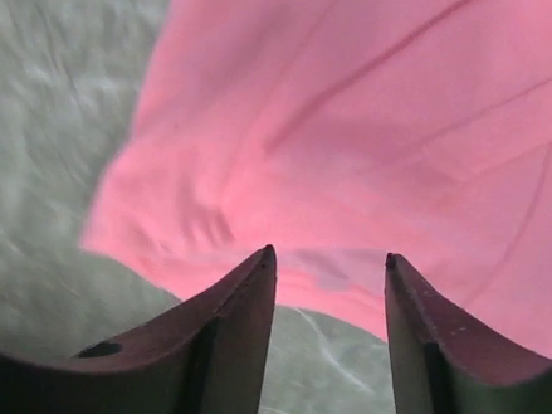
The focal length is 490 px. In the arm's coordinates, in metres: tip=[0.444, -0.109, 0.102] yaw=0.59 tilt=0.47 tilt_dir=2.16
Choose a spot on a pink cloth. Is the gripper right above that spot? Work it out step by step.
Pink cloth: pixel (449, 83)
Going straight down, the gripper lands at: (338, 168)
Error right in the image ≈ 0.048 m
Error up in the image ≈ 0.039 m
Image right, in the arm's axes = (cos(yaw), sin(yaw)) = (cos(0.59), sin(0.59)) = (0.831, 0.556)
Image up, in the arm's axes = (-sin(yaw), cos(yaw)) = (-0.556, 0.831)
Move = error right × image right + error up × image up = 0.048 × (0.831, 0.556) + 0.039 × (-0.556, 0.831) = (0.018, 0.059) m
Goal = tip + move = (0.444, -0.109) + (0.018, 0.059) = (0.462, -0.050) m
Distance to move = √(0.018² + 0.059²) = 0.062 m
Lined up (within 0.02 m)? 0.062 ≥ 0.02, so no
